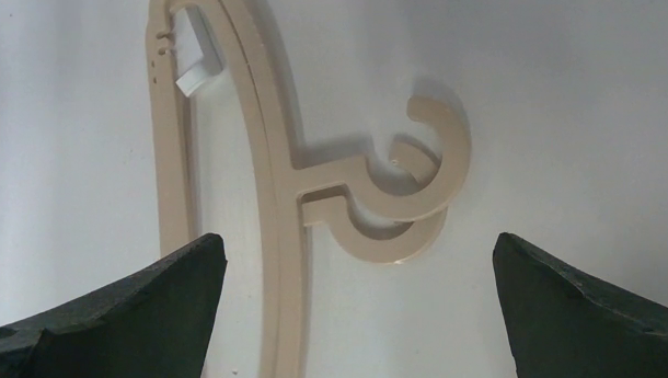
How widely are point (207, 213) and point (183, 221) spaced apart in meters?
0.021

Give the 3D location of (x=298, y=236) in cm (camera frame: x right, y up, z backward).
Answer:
(-2.4, -3.2, -32.3)

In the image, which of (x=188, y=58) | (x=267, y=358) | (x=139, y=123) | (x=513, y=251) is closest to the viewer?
(x=513, y=251)

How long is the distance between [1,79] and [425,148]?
0.517 meters

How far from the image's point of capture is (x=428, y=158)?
0.964 feet

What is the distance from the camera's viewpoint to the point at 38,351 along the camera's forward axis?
0.066 metres

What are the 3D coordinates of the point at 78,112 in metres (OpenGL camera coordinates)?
(-0.248, 0.075, -0.474)

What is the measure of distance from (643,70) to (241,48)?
0.930ft

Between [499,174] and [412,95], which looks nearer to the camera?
[499,174]

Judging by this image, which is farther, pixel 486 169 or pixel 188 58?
pixel 188 58

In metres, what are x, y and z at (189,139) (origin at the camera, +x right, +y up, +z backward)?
(-0.117, 0.040, -0.395)

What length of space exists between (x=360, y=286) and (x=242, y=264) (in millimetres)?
94

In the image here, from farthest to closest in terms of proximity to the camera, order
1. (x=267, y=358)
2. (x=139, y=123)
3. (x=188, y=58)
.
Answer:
(x=139, y=123)
(x=188, y=58)
(x=267, y=358)

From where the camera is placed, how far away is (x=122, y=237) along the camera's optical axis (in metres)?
0.408

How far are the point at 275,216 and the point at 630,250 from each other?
22.0cm

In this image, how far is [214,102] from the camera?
39.0 cm

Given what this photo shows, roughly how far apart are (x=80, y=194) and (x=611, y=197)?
0.431 metres

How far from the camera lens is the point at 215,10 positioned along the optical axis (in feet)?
1.315

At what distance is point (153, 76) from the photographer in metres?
0.421

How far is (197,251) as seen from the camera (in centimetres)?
12.7

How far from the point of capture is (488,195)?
0.273 metres

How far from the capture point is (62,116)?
48.6 cm
